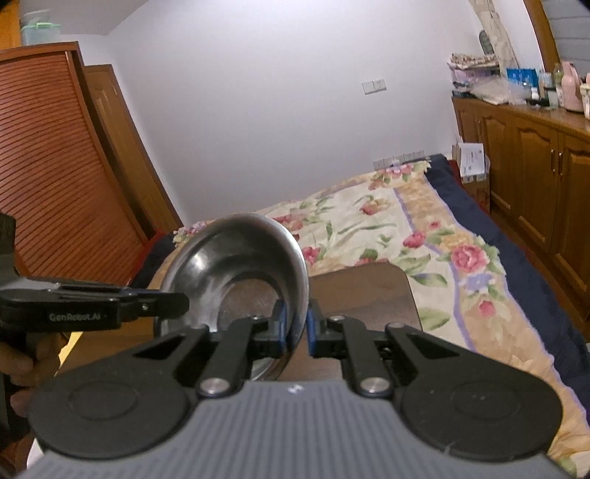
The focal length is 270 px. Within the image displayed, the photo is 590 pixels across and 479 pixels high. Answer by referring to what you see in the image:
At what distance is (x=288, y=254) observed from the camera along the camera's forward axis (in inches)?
5.72

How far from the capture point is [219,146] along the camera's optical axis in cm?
201.5

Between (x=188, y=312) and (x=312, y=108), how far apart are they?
75.36 inches

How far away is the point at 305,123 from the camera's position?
186.7 cm

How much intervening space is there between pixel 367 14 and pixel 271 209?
1.563m

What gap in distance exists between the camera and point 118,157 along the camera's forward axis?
116.5 cm

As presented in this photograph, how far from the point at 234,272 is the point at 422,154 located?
81.65 inches

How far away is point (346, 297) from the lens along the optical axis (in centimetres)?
31.5

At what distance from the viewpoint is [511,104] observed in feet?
3.165

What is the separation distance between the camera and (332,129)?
1.869m

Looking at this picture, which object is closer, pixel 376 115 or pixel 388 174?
pixel 388 174

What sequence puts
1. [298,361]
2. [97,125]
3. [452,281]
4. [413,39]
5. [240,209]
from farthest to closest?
[240,209], [413,39], [97,125], [452,281], [298,361]

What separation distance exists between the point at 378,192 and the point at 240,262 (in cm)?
105.3

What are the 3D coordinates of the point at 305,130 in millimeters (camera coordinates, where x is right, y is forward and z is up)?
(60, 1894, 817)

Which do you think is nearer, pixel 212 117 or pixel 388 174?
pixel 388 174

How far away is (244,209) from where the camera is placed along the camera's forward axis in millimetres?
2284

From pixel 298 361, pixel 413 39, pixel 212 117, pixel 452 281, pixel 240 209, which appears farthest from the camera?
pixel 240 209

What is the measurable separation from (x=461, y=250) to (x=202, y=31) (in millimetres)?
2171

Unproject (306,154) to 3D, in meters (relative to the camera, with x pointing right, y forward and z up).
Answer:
(0.070, 1.989, 0.654)

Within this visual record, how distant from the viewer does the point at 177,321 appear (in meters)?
0.188

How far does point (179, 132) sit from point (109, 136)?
93.2 cm

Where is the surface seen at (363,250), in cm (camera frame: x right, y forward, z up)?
(21.2, 85.1, -2.7)

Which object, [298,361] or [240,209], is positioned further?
[240,209]
